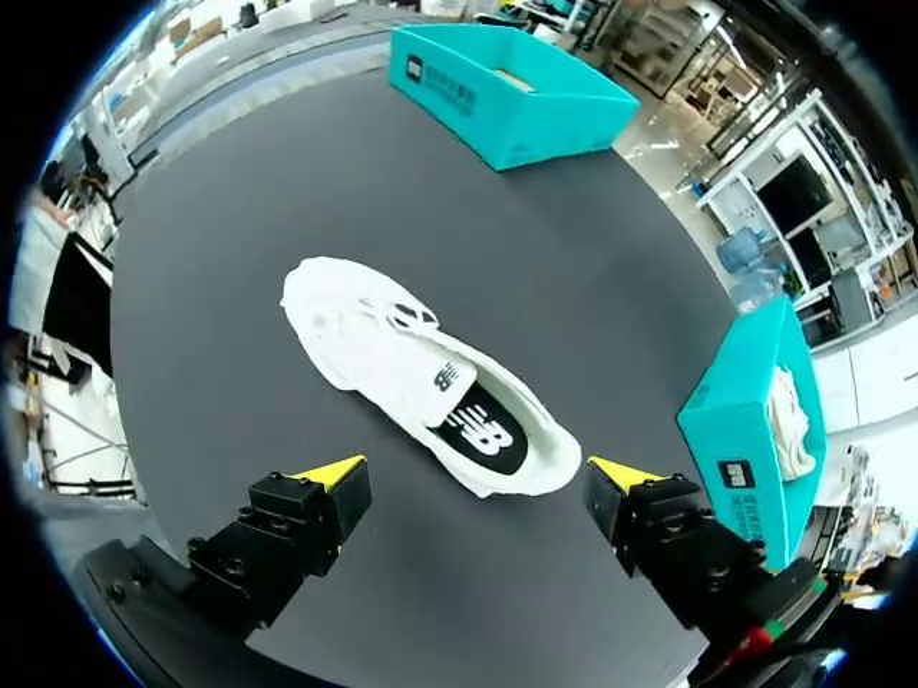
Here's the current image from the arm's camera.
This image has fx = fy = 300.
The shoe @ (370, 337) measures 0.073 m across.
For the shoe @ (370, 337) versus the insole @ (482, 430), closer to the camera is the shoe.
